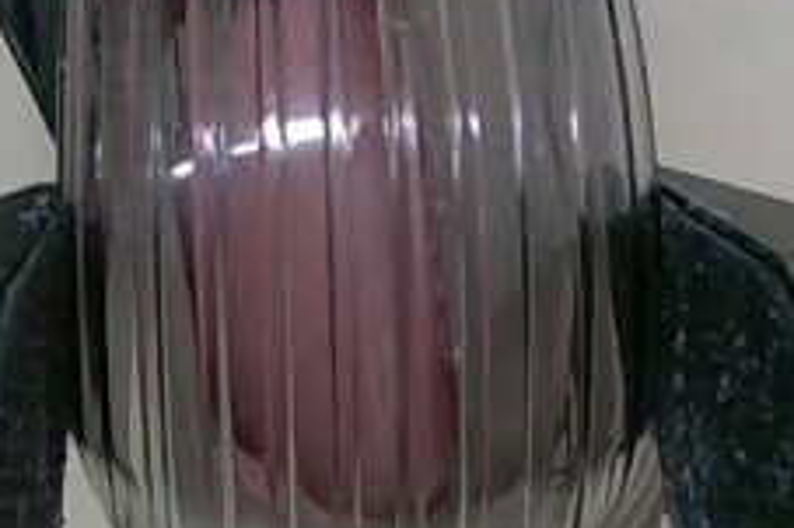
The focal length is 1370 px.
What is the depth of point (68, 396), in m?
0.098
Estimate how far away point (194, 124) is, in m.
0.093
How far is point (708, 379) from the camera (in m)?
0.087
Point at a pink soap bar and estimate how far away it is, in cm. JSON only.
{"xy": [320, 253], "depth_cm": 8.9}
